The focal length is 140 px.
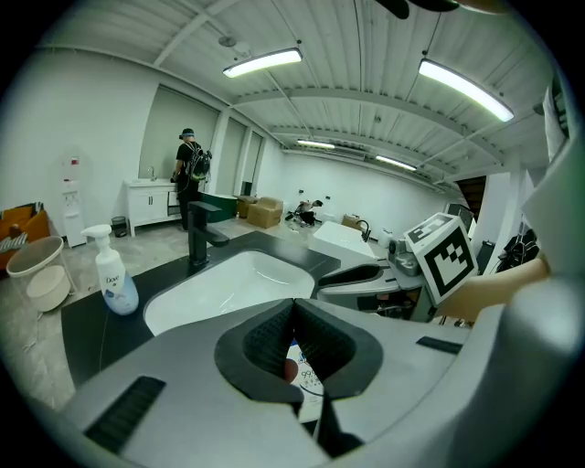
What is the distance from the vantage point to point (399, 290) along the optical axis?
0.118 m

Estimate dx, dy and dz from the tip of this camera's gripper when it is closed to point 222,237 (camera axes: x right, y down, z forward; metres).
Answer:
(-0.181, -0.043, 0.211)

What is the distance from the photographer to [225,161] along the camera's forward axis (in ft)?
10.766

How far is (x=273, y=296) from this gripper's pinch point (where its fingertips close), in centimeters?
39.1

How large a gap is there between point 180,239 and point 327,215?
172.99 inches

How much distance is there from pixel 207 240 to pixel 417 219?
231.95 inches

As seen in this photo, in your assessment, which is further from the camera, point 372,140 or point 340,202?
point 340,202

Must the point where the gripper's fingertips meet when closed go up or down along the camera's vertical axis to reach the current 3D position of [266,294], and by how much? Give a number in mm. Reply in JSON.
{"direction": "down", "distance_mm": 166}

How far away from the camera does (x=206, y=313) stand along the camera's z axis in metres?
0.319

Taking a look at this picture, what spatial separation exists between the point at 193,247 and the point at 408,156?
15.208 ft

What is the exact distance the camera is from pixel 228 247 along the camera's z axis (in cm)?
51.7

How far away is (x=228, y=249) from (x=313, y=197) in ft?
15.729

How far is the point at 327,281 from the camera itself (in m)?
0.192

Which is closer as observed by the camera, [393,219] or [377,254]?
[377,254]

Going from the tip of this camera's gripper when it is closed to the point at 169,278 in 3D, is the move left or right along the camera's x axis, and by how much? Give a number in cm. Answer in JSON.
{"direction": "left", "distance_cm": 33.3}

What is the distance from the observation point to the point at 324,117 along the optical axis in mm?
2749

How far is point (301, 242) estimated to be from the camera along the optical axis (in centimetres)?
298.3

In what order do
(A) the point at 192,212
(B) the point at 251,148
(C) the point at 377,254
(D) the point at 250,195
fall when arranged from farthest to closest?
(D) the point at 250,195, (B) the point at 251,148, (C) the point at 377,254, (A) the point at 192,212

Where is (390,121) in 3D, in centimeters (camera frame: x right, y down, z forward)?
(203.7, -232.7, 203.6)

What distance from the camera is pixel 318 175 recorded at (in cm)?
478.2

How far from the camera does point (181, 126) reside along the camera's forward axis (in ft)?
6.260

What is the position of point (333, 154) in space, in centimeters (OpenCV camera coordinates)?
(142.6, -274.6, 438.0)

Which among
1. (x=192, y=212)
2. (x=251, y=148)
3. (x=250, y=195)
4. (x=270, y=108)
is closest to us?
(x=192, y=212)

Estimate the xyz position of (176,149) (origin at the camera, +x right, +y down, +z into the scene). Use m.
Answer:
(-2.277, -1.651, 2.005)

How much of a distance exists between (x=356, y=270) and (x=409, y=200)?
5.652 metres

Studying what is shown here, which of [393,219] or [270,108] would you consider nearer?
[270,108]

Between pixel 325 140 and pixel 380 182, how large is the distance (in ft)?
7.788
